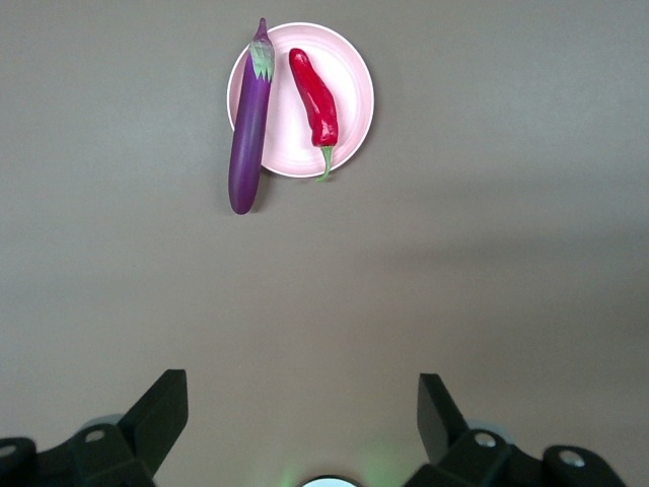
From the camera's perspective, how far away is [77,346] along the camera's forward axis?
651mm

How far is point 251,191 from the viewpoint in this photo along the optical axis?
0.534 m

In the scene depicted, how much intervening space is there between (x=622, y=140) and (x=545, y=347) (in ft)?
1.076

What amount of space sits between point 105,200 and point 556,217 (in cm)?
67.6

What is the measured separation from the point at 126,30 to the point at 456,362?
0.696 m

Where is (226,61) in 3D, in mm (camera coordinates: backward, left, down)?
(-543, 140, -259)

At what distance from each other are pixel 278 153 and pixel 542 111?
1.229 ft

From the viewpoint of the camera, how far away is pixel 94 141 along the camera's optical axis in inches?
22.53

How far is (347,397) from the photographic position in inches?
25.91

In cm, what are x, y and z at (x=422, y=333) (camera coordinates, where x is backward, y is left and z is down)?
(-62.7, -15.1, 13.6)

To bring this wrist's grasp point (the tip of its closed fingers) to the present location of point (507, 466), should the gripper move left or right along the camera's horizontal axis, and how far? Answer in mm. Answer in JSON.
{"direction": "right", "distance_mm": 55}

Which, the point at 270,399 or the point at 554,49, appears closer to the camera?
the point at 554,49

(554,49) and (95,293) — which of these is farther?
(95,293)

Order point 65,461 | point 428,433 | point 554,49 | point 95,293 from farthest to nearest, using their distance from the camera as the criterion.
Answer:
point 95,293 → point 554,49 → point 428,433 → point 65,461

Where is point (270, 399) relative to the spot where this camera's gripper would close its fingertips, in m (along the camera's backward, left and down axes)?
(-0.499, 0.087, 0.194)

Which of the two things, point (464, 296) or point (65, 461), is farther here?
point (464, 296)

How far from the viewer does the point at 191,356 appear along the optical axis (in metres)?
0.649

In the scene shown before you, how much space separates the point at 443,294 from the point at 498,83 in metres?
0.313

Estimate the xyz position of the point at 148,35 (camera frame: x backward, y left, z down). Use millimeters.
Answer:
(-537, 247, -293)

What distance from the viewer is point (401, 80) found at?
542 mm

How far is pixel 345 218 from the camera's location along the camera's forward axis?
1.931 ft

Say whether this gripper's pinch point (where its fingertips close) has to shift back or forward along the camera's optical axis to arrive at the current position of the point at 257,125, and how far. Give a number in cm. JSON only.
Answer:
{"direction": "forward", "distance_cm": 33.5}

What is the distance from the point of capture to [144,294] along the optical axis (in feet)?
2.053

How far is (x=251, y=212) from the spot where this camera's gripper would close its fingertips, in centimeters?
45.3

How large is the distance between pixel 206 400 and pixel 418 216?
0.466 metres

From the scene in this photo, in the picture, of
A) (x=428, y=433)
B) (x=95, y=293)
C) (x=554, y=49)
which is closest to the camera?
(x=428, y=433)

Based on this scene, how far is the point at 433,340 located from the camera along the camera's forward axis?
630 millimetres
